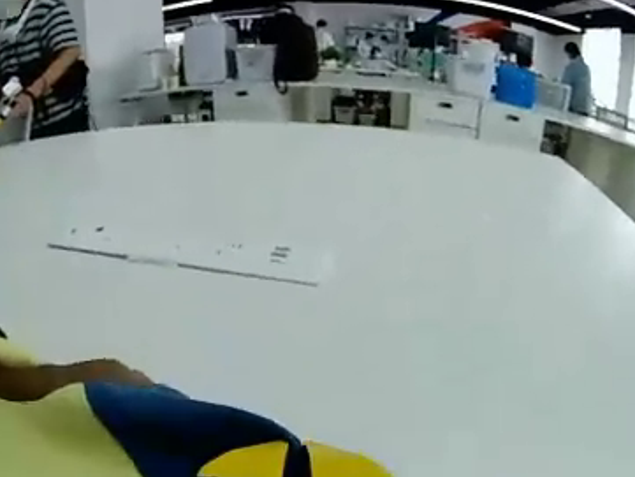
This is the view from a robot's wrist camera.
How much farther off is the point at x=150, y=94 than the point at x=176, y=359?
=> Estimated 2.02 metres.
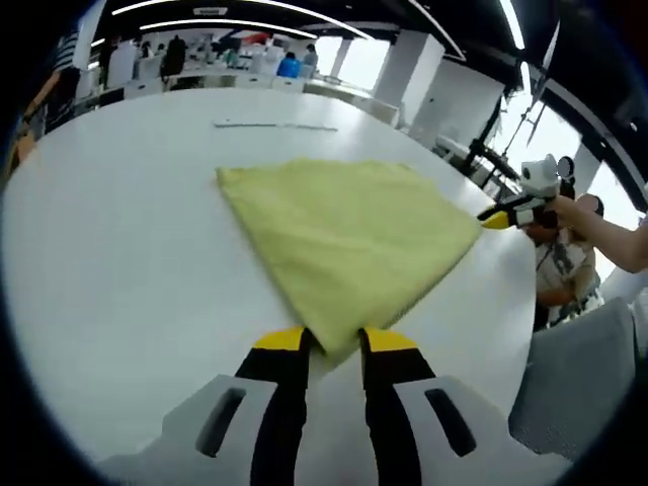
How much farther off is the point at x=493, y=249 than the yellow garment @ x=344, y=238?
=> Estimated 0.11 metres.
